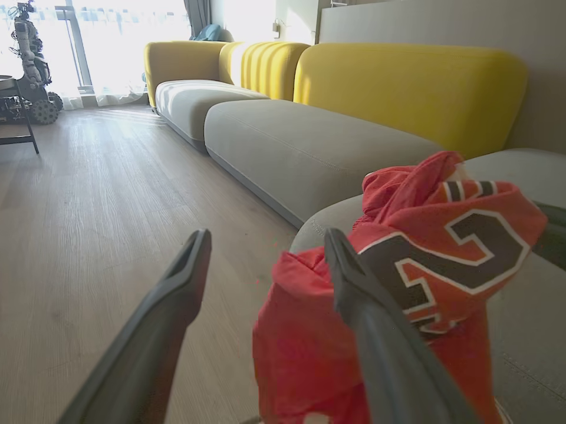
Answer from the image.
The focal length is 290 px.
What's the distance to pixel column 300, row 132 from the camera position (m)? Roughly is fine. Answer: 1.08
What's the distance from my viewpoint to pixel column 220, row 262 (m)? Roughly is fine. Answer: 0.97
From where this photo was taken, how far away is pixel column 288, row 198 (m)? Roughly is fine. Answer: 1.07
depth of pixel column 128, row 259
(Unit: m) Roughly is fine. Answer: 0.97
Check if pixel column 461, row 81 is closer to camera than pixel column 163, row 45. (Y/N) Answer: Y
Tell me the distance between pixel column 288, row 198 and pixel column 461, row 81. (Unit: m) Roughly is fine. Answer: 0.77
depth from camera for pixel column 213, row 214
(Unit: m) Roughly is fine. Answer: 1.25
